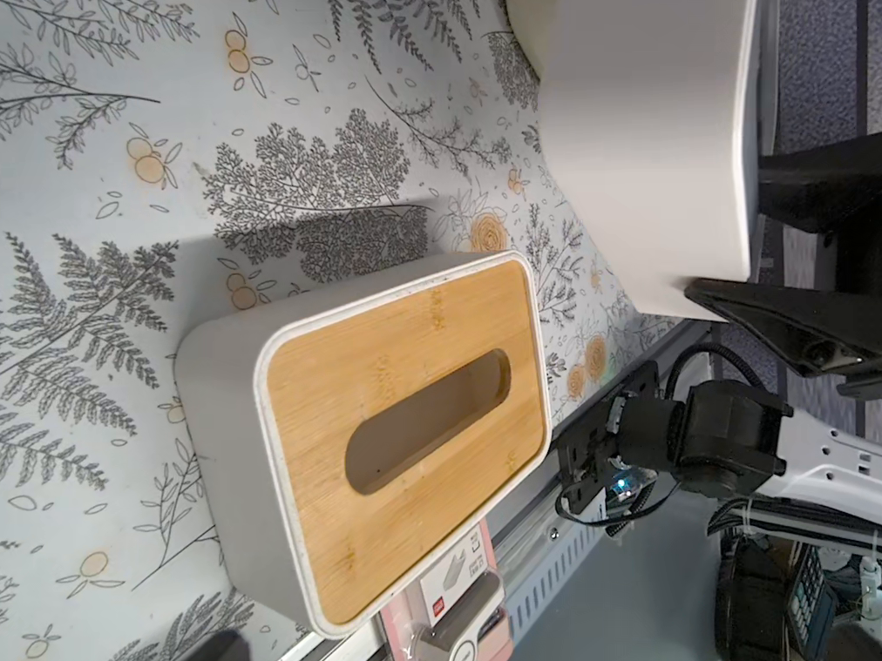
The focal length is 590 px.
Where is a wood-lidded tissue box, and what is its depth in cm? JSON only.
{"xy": [366, 398], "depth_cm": 24.4}
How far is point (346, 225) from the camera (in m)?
0.305
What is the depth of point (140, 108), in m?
0.223
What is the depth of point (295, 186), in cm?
27.9
